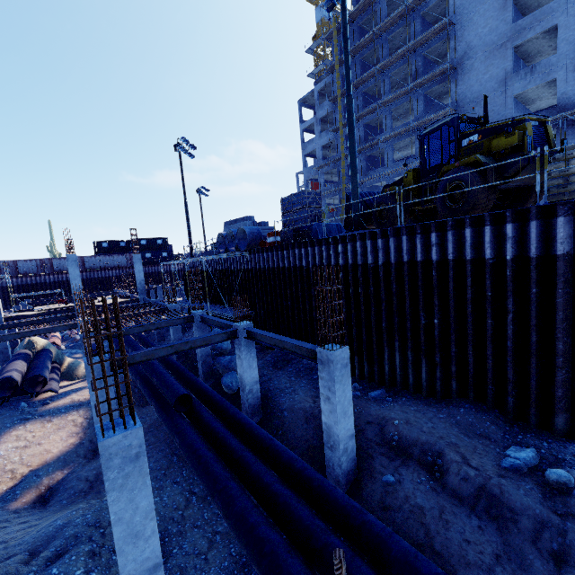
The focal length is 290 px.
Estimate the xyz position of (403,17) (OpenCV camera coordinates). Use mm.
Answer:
(12944, -30035, 31984)

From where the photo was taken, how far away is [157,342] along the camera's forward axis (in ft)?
76.8

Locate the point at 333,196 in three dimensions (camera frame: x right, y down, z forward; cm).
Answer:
(700, -1380, 4350)

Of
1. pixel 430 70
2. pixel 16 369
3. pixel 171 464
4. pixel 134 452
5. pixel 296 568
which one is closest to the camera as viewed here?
pixel 134 452

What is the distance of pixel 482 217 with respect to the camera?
8203mm

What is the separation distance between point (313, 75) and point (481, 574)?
70.7m

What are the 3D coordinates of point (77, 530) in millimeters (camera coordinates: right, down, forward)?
(-5450, 6313, 7469)

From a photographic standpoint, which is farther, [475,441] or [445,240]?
[445,240]

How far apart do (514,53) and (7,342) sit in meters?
49.8

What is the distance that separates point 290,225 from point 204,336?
8489 mm

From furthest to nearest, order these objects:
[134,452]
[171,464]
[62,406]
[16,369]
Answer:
[16,369]
[62,406]
[171,464]
[134,452]

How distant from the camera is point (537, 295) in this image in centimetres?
740

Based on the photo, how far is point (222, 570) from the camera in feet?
21.9

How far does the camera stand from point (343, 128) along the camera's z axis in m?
40.1

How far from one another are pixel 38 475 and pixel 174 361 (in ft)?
22.8

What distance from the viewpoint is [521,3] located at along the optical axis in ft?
85.6

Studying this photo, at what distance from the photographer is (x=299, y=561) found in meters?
5.11

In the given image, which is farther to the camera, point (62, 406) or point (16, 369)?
point (16, 369)

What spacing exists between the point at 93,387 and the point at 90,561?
5451 mm

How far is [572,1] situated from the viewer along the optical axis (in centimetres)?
2200

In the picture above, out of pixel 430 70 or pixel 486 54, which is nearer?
pixel 486 54

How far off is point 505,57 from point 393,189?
80.0ft

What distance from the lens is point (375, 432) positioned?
9.09 m
